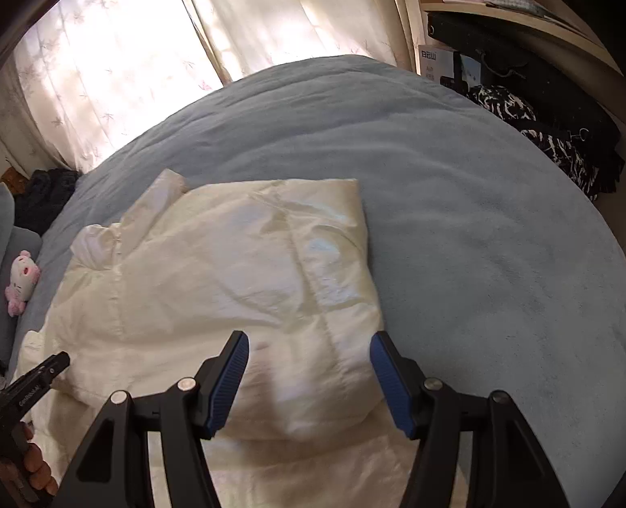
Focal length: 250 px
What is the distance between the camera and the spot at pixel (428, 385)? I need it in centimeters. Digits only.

7.0

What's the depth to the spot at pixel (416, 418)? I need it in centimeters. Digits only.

6.0

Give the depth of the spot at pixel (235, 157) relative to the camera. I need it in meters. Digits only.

0.377

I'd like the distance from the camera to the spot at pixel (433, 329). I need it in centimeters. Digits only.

16.0

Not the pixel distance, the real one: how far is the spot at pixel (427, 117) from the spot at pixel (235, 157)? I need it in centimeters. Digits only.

32.6

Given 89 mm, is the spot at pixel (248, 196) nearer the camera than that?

no

